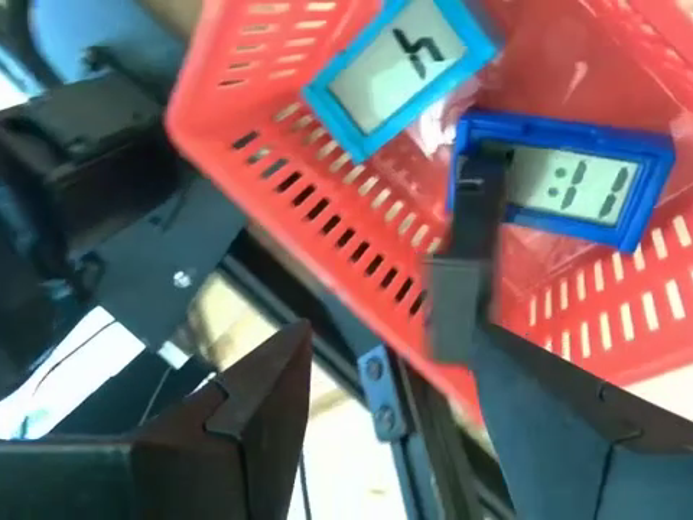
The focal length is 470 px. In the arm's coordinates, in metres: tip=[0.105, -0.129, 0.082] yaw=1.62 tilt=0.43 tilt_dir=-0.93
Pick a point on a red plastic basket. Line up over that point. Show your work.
Red plastic basket: pixel (314, 189)
Going straight down, the gripper lands at: (451, 197)
Gap right in the image ≈ -0.047 m
Gap up in the image ≈ 0.004 m
Image right, in the arm's axes = (cos(yaw), sin(yaw)) = (cos(1.62), sin(1.62)) = (-0.049, 0.999)
Image up, in the arm's axes = (-sin(yaw), cos(yaw)) = (-0.999, -0.049)
Move = gap right × image right + gap up × image up = -0.047 × (-0.049, 0.999) + 0.004 × (-0.999, -0.049) = (-0.002, -0.047) m
New position = tip + move = (0.105, -0.129) + (-0.002, -0.047) = (0.103, -0.176) m
Distance to move = √((-0.002)² + (-0.047)²) = 0.047 m
Lined up already (within 0.02 m)? 0.047 ≥ 0.02, so no
